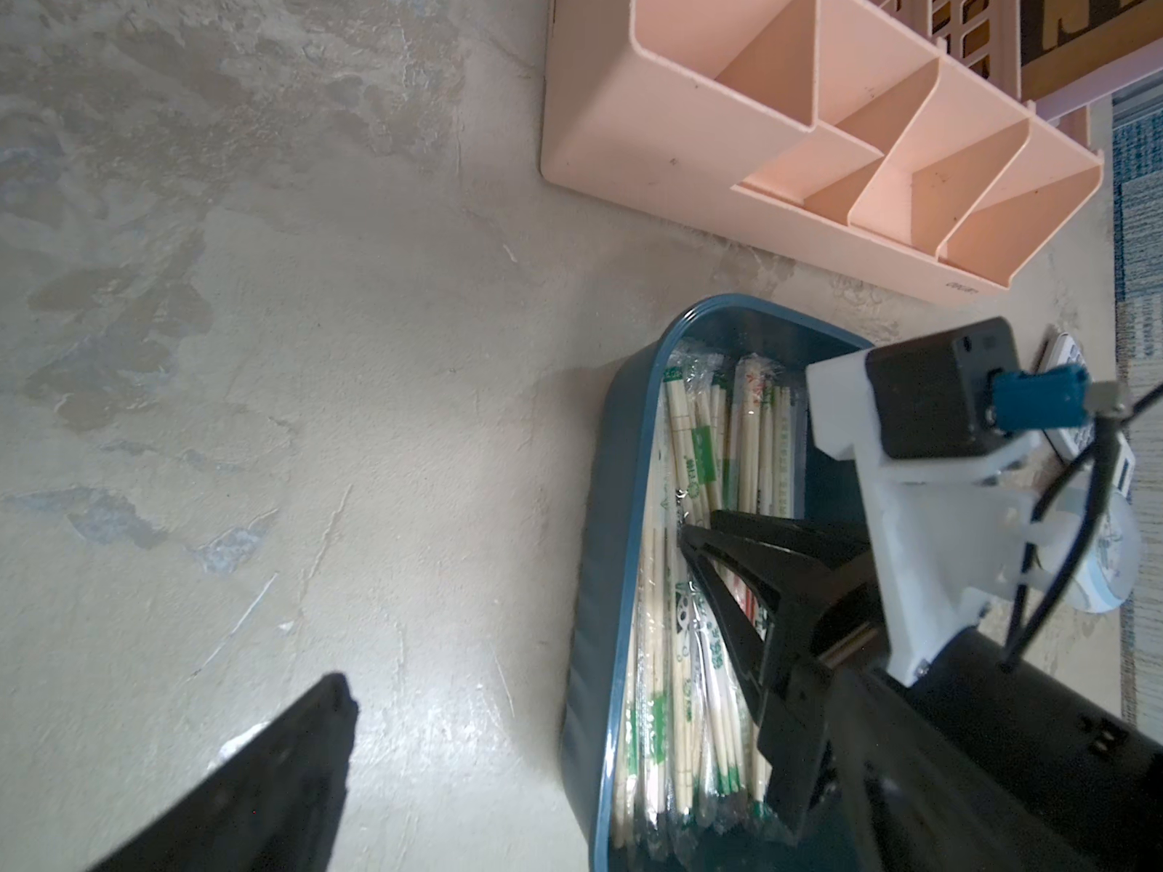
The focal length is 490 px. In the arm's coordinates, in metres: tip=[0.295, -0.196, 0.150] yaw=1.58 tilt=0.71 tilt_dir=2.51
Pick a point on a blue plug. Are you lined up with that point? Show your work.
Blue plug: at (1036, 401)
Where the gripper would land if lowered vertically: (463, 571)
Offset right in the image ≈ 0.104 m
Offset up in the image ≈ 0.056 m
Image right, in the arm's axes = (cos(yaw), sin(yaw)) = (cos(1.58), sin(1.58)) = (-0.009, 1.000)
Image up, in the arm's axes = (-sin(yaw), cos(yaw)) = (-1.000, -0.009)
Move = offset right × image right + offset up × image up = 0.104 × (-0.009, 1.000) + 0.056 × (-1.000, -0.009) = (-0.057, 0.103) m
Target = tip + move = (0.295, -0.196) + (-0.057, 0.103) = (0.238, -0.093) m
Distance to move = √((-0.057)² + 0.103²) = 0.118 m
Lined up (within 0.02 m)? 0.118 ≥ 0.02, so no
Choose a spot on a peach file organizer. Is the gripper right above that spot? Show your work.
Peach file organizer: at (784, 125)
Where the gripper would land if lowered vertically: (463, 571)
Offset right in the image ≈ 0.093 m
Offset up in the image ≈ 0.159 m
Image right, in the arm's axes = (cos(yaw), sin(yaw)) = (cos(1.58), sin(1.58)) = (-0.009, 1.000)
Image up, in the arm's axes = (-sin(yaw), cos(yaw)) = (-1.000, -0.009)
Move = offset right × image right + offset up × image up = 0.093 × (-0.009, 1.000) + 0.159 × (-1.000, -0.009) = (-0.160, 0.092) m
Target = tip + move = (0.295, -0.196) + (-0.160, 0.092) = (0.135, -0.104) m
Distance to move = √((-0.160)² + 0.092²) = 0.185 m
Lined up (within 0.02 m)? 0.185 ≥ 0.02, so no
